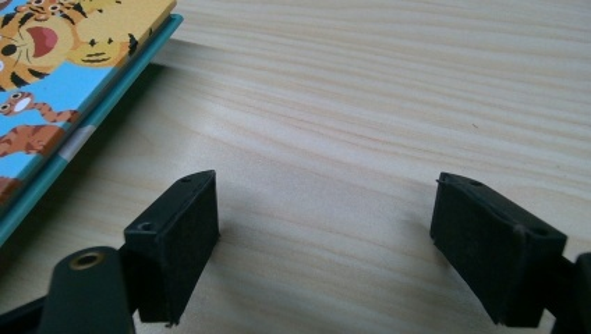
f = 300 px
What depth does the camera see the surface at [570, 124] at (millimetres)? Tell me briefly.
From the lens, the surface at [570, 124] is about 125mm away.
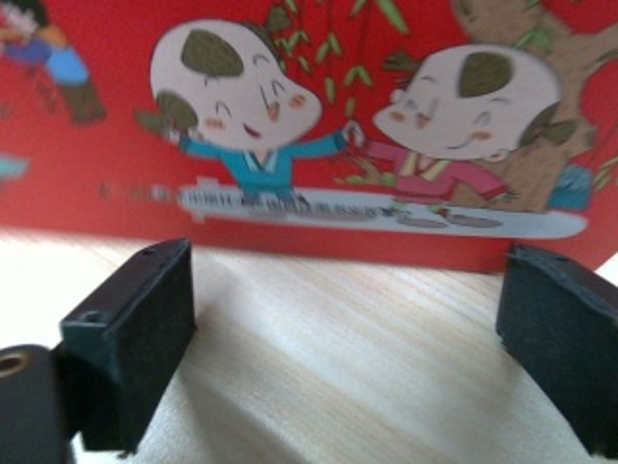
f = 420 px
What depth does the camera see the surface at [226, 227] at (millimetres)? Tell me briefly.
From the lens, the surface at [226, 227] is about 94mm away.
